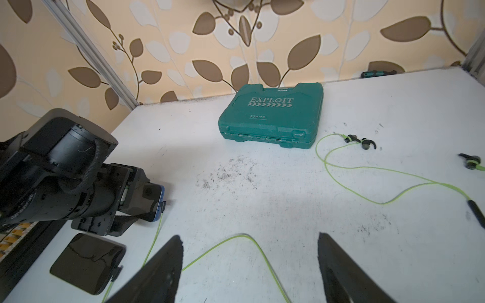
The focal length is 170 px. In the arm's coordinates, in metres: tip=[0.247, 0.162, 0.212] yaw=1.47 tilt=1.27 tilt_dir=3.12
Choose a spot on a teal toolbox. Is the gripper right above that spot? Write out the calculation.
Teal toolbox: at (273, 115)
Going straight down, the gripper lands at: (286, 298)
Error right in the picture ≈ 0.026 m, ignoring height (the point only appears left of the landing spot because of the viewpoint)
Error up in the picture ≈ 0.316 m
Picture right, in the arm's axes = (cos(yaw), sin(yaw)) = (cos(1.47), sin(1.47)) = (0.101, 0.995)
Picture up, in the arm's axes = (-sin(yaw), cos(yaw)) = (-0.995, 0.101)
Move = error right × picture right + error up × picture up = 0.026 × (0.101, 0.995) + 0.316 × (-0.995, 0.101) = (-0.312, 0.058) m
New position = tip + move = (0.247, 0.162) + (-0.312, 0.058) = (-0.065, 0.220) m
Length of the move = √((-0.312)² + 0.058²) = 0.317 m
Lined up (within 0.02 m)? 0.317 ≥ 0.02, so no
